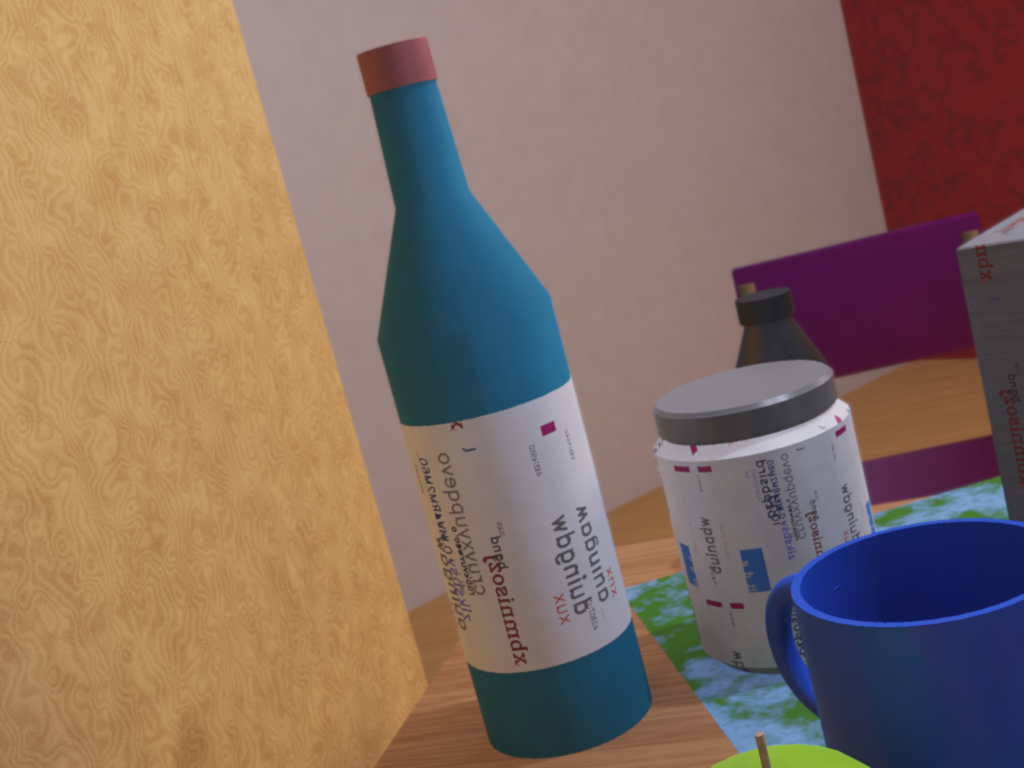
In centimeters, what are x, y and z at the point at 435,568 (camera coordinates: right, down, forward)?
(-21.4, 51.5, 363.6)

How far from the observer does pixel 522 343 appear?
524 millimetres

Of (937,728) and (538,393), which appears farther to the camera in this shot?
(538,393)

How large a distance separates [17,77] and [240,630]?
0.933 feet

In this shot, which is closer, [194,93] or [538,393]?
[538,393]

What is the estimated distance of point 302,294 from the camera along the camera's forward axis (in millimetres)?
802

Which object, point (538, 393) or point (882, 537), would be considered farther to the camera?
point (538, 393)

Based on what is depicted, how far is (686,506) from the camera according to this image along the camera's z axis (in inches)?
22.42

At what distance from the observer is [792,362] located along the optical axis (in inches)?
23.73

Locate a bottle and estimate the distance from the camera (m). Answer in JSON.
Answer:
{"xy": [497, 444], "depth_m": 0.524}

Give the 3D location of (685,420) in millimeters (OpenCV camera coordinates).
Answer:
(74, 16, 558)

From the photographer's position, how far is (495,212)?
3766 millimetres

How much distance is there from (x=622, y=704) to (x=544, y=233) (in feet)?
11.050

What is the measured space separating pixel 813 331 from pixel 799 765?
197.1cm

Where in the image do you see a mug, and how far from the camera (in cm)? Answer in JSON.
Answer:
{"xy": [916, 667], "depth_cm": 38.8}

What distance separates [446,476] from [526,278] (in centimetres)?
8.8

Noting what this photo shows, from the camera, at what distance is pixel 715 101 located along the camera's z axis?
4297 mm

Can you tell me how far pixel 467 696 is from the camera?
635mm

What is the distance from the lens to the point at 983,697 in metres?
0.386
